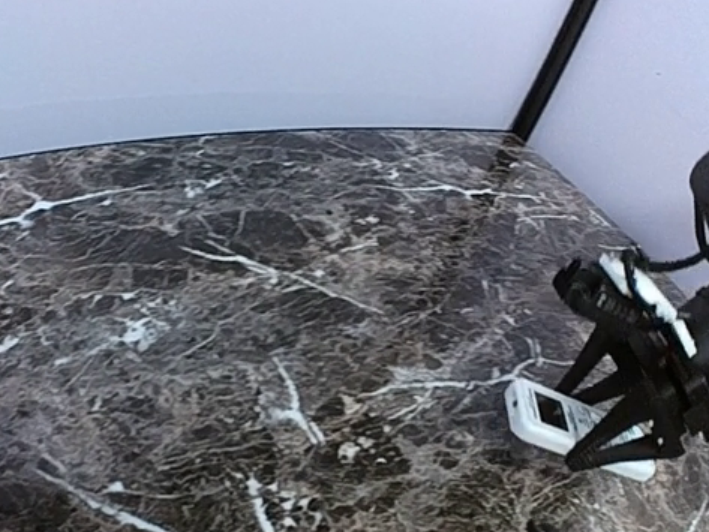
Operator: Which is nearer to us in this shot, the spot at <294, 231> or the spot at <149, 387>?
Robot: spot at <149, 387>
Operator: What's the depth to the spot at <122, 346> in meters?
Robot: 0.310
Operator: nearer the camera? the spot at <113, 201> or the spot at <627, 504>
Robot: spot at <627, 504>
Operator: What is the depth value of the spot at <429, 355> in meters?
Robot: 0.396
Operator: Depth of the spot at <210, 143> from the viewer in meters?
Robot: 0.522
